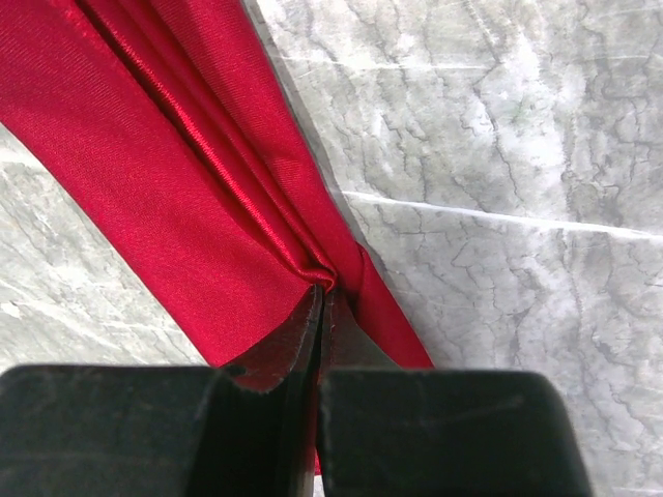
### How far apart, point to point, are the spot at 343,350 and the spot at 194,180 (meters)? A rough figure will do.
About 0.08 meters.

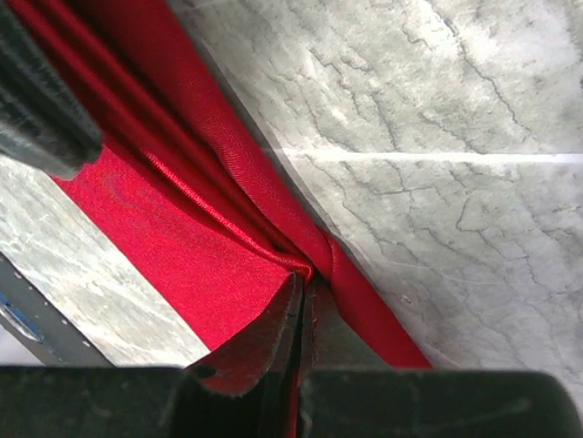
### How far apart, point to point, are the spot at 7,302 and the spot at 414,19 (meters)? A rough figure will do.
About 0.35 meters.

